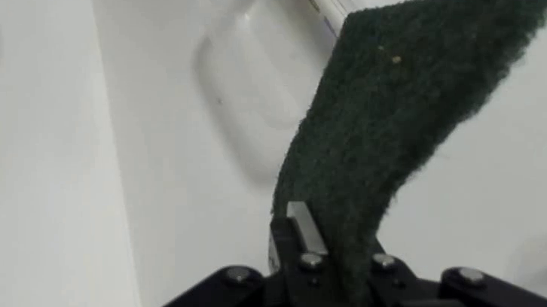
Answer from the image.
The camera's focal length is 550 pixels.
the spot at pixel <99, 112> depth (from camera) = 65.0 centimetres
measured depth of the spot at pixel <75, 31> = 66.3 centimetres
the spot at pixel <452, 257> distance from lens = 38.6 centimetres
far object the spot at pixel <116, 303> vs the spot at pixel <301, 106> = the spot at pixel <116, 303>
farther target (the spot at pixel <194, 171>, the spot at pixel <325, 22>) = the spot at pixel <194, 171>
